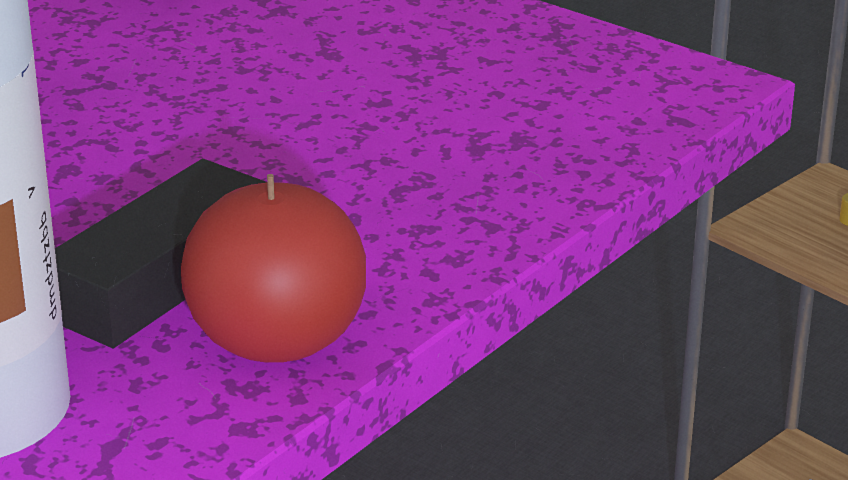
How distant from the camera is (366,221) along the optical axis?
2.983ft

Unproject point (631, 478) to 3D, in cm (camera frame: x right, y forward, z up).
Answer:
(19.9, 194.4, -22.9)

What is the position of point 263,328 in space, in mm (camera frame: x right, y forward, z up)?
(-62, 779, -34)

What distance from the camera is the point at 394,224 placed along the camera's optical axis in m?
0.91

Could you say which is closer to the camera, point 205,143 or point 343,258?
point 343,258

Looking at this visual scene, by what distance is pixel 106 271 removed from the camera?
0.82 meters

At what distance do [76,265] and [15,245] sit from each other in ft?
0.32

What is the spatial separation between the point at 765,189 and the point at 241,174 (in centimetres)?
160.9

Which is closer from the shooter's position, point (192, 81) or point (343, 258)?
point (343, 258)

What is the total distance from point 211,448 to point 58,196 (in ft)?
0.68

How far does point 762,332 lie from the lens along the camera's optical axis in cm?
215.9

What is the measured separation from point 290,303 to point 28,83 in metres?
0.14

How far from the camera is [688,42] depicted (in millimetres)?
2761

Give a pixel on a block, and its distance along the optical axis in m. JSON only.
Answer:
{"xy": [137, 255], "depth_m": 0.829}

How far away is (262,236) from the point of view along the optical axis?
77.6 centimetres

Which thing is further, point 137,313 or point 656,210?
point 656,210

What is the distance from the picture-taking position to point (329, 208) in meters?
0.80

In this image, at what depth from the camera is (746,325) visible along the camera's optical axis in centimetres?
217.0
